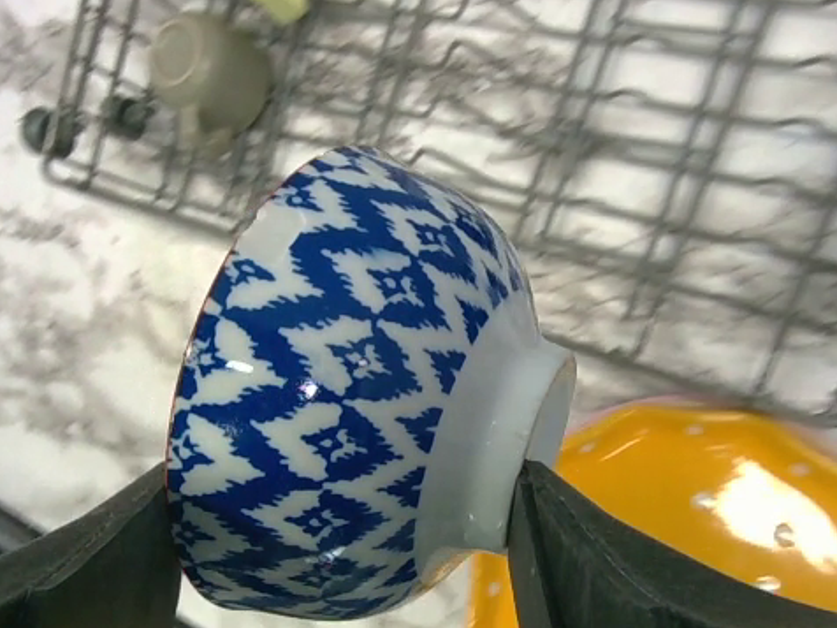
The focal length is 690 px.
(1) Does moving the orange white-dotted plate @ (737, 489) to the image centre require decreasing its x-coordinate?
Solution: yes
(2) If the image were cropped to keep only x < width / 2, would the part of the orange white-dotted plate @ (737, 489) be cut out?
Solution: yes
